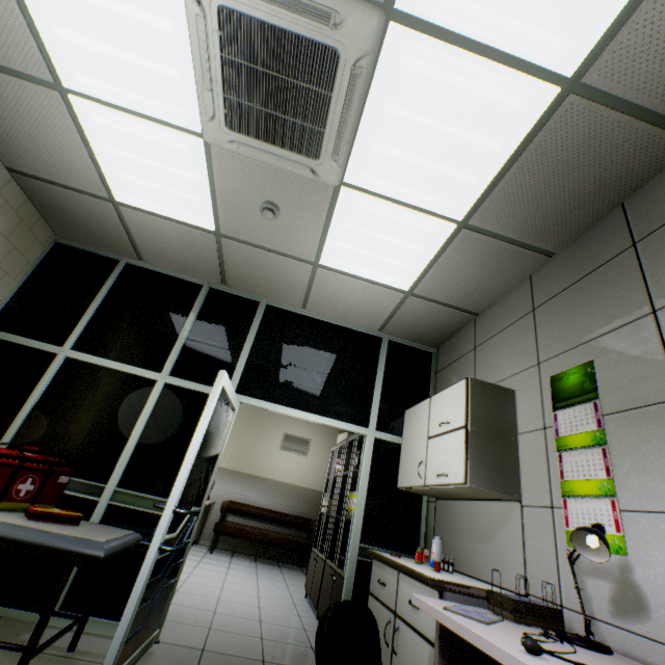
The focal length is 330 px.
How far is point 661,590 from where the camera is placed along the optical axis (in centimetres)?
142

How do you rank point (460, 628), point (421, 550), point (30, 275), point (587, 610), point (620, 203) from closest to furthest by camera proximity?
point (460, 628) < point (587, 610) < point (620, 203) < point (421, 550) < point (30, 275)

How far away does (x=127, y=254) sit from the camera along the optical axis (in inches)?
154

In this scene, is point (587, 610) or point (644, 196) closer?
point (587, 610)

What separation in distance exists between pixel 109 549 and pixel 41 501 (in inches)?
33.9

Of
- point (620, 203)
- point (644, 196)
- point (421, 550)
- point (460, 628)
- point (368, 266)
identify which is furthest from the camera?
point (368, 266)

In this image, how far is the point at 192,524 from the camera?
8.13ft

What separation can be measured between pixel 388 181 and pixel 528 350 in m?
1.71

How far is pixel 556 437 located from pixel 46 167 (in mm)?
4610

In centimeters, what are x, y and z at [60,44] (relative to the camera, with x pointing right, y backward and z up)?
(-166, -204, 177)

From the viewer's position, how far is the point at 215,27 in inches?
68.6

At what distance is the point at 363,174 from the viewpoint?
7.81 feet

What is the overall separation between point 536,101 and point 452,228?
37.3 inches

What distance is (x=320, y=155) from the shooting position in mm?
2246

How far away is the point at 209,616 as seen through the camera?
11.2 feet

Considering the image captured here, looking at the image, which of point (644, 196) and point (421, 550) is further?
point (421, 550)

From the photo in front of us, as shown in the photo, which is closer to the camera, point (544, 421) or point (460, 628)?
point (460, 628)

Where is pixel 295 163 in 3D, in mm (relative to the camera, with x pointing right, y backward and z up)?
(-260, -2340, 1188)

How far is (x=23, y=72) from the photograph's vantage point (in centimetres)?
224

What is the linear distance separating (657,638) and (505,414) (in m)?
1.33

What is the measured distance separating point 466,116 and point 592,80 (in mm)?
593

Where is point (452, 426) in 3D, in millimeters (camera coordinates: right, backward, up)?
(943, -2613, -739)

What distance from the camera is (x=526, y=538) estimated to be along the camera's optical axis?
2.16 m
